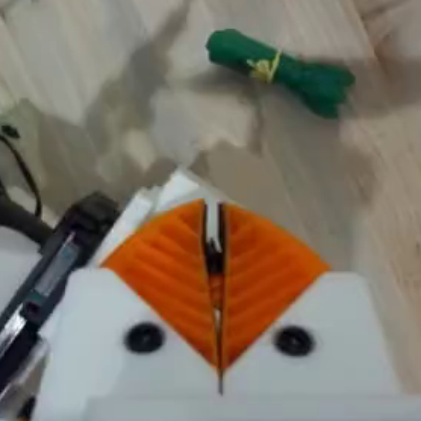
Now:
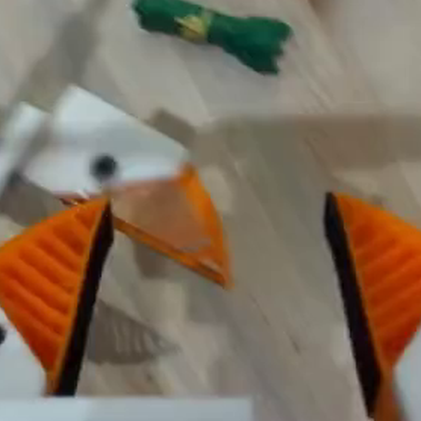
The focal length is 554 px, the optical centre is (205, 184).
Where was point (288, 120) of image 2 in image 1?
[341, 163]
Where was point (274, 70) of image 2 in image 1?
[335, 115]
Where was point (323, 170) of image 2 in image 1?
[370, 213]
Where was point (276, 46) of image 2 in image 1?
[340, 95]
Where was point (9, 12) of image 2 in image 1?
[85, 33]
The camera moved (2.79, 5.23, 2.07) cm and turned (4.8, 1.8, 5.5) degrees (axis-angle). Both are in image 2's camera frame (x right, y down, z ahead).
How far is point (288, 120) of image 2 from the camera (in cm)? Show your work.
Match in image 1: (341, 163)
Lens distortion: small
Corrected for the turn = (341, 163) rotated by (-4.8, -1.8, -5.5) degrees = (322, 197)
Disparity in y = 197 - 120 = 77 px
Pixels from centre = 197 - 184 = 13 px
Depth = (focal length * move down - pixels from centre * move ahead) / disparity = (554 * 5.23 - 13 * 2.07) / 77 = (2897.42 - 26.91) / 77 = 2870.51 / 77 = 37.3 cm
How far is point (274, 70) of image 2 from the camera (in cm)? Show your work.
Match in image 1: (335, 115)
Lens distortion: small
Corrected for the turn = (335, 115) rotated by (-4.8, -1.8, -5.5) degrees = (311, 151)
Disparity in y = 151 - 70 = 81 px
Pixels from centre = 151 - 184 = -33 px
Depth = (focal length * move down - pixels from centre * move ahead) / disparity = (554 * 5.23 - (-33) * 2.07) / 81 = (2897.42 - (-68.31)) / 81 = 2965.73 / 81 = 36.6 cm
